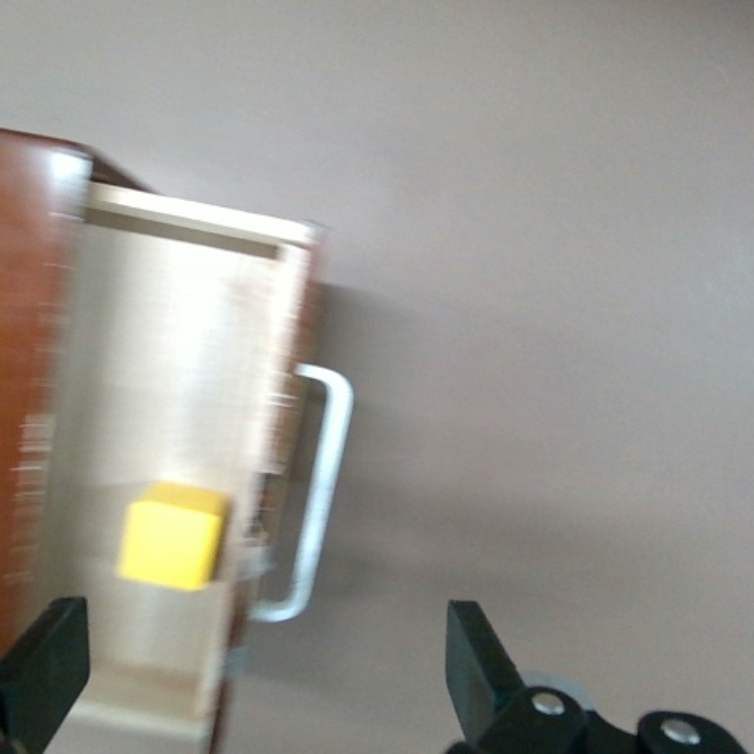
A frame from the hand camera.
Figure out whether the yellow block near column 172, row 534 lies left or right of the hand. The answer is left.
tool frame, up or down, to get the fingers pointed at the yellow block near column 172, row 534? In the tool frame, the vertical direction toward the yellow block near column 172, row 534 is down.
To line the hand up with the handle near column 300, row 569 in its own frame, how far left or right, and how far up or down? To line the gripper up with the handle near column 300, row 569 in its own frame, it should move 0.3 cm right and 13.3 cm down.
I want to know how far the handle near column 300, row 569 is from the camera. The camera is 53.5 cm from the handle near column 300, row 569.
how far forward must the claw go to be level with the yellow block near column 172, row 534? Roughly 19.4 cm ahead of the tips.
